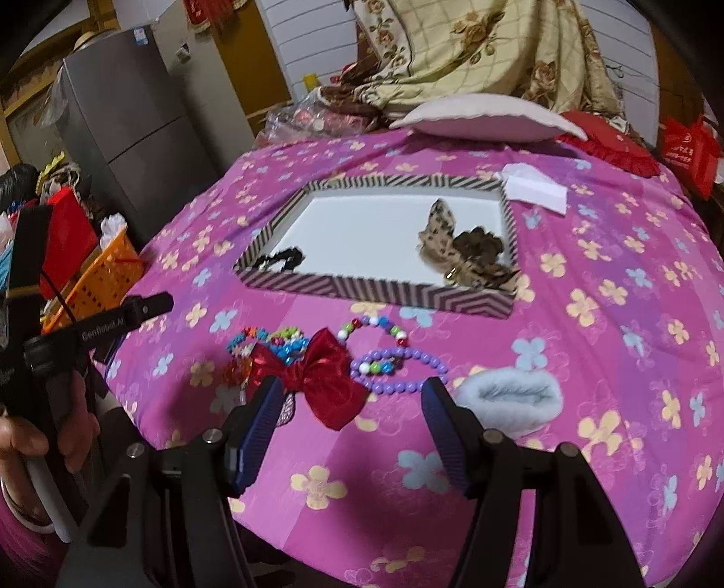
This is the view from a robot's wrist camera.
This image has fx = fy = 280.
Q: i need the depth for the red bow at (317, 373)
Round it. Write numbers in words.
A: Twenty-three centimetres.
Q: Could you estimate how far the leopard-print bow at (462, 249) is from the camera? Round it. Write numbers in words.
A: Twenty-eight centimetres.
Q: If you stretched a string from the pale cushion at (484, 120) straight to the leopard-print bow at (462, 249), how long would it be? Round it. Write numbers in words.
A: Thirty-eight centimetres.
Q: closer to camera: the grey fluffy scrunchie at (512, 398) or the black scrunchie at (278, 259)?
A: The grey fluffy scrunchie.
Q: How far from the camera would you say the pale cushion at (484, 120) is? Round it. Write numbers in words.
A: Forty-two centimetres.
